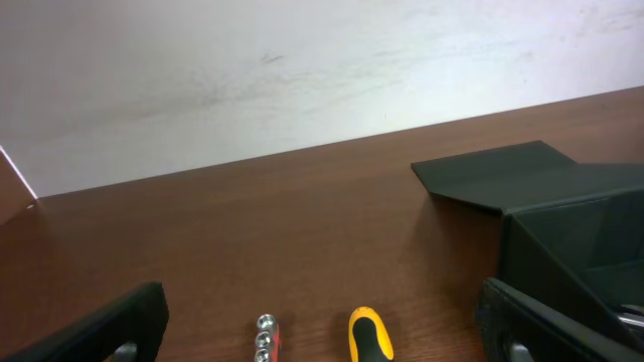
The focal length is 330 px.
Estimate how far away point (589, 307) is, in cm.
18.7
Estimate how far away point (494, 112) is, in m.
0.631
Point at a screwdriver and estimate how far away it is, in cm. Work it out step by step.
Pixel: (369, 343)
Edge pixels: (350, 335), (388, 333)
Apparent size = sqrt((388 - 350)**2 + (335 - 333)**2) = 38 px
True size ~ 2.9 cm
Depth = focal length * true size / apparent size = 330 * 2.9 / 38 = 25.2 cm
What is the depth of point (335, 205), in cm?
44.4
